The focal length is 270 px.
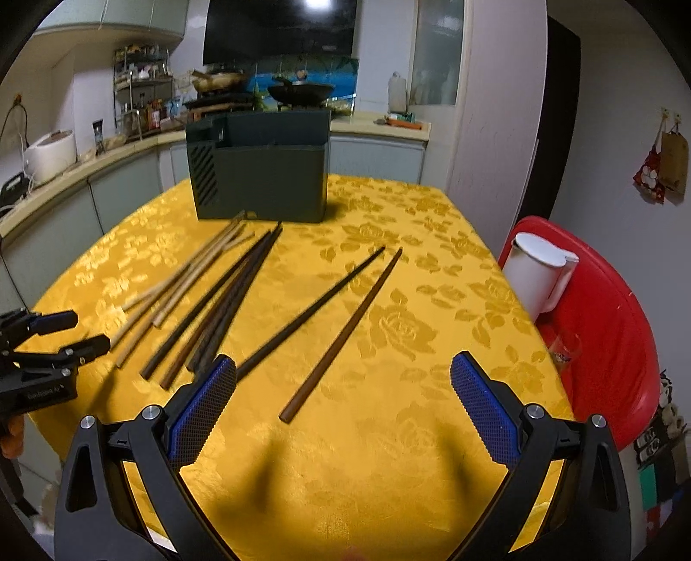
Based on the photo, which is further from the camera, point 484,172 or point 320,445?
point 484,172

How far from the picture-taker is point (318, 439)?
14.6 centimetres

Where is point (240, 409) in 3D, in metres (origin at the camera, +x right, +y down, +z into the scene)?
(-0.069, 0.085, 0.156)

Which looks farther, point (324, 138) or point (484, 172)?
point (484, 172)

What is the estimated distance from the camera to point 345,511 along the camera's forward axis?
10.9 cm

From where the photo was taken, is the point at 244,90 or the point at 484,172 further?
the point at 244,90

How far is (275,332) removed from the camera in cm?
21.4

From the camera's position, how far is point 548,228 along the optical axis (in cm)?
54.1

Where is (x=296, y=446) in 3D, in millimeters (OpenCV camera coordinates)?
(-29, 101, 140)

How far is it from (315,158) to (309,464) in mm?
326

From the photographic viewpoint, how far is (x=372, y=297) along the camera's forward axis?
0.255 meters

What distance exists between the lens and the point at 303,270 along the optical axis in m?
0.285

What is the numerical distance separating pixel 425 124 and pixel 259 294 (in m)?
1.009

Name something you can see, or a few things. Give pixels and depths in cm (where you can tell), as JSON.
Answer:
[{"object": "red stool", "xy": [605, 328]}, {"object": "rice cooker", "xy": [50, 156]}, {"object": "white jug", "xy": [538, 276], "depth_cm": 43.3}]

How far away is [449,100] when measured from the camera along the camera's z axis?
689 mm

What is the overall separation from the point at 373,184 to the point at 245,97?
1.047m

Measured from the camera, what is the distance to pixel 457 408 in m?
0.166

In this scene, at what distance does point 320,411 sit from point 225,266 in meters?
0.198
